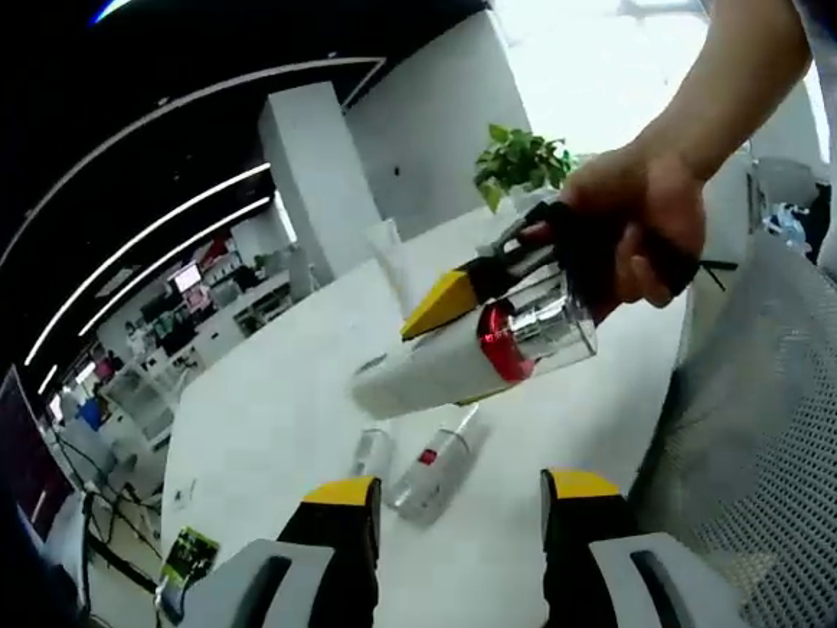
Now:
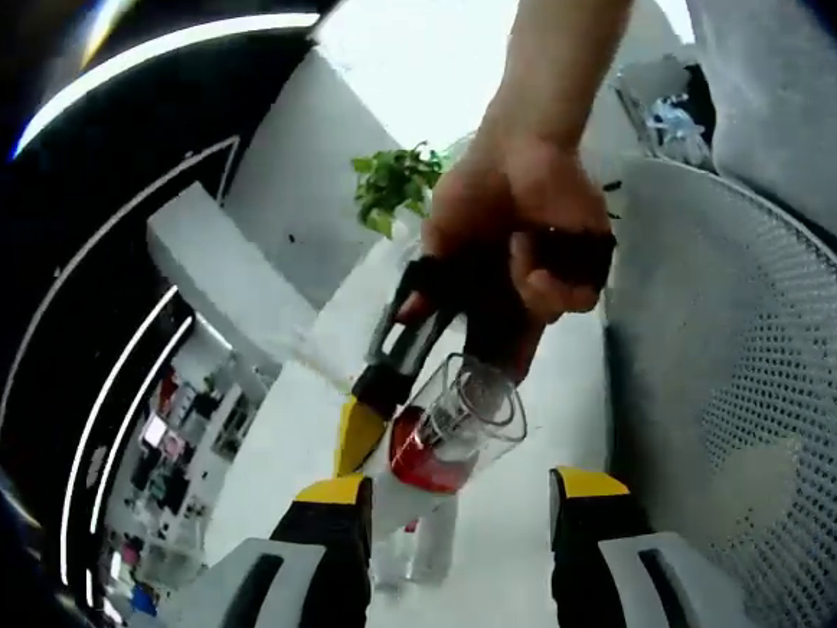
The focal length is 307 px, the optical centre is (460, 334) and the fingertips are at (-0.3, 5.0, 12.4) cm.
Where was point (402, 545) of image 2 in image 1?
[409, 469]
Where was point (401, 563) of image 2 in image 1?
[397, 490]
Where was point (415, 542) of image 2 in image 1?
[423, 475]
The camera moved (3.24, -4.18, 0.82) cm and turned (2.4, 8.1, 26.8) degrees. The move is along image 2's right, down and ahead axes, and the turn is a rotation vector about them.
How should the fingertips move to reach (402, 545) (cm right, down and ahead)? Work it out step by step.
Same point in image 1: (409, 469)
Lens distortion: too large to triangulate
Depth: about 20.7 cm
Right of the camera: about -4.8 cm
Down from the camera: about 17.4 cm
Offset = (right, down, depth) - fingertips = (-4.8, 17.4, 20.7) - (-0.3, 5.0, 12.4) = (-4.5, 12.4, 8.3) cm
Would closing now pinch that exact spot? no
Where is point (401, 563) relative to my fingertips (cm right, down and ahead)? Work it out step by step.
Same point in image 1: (397, 490)
Lens distortion: too large to triangulate
Depth: about 19.5 cm
Right of the camera: about -4.9 cm
Down from the camera: about 18.7 cm
Offset = (right, down, depth) - fingertips = (-4.9, 18.7, 19.5) - (-0.3, 5.0, 12.4) = (-4.6, 13.7, 7.1) cm
Would closing now pinch that exact spot? no
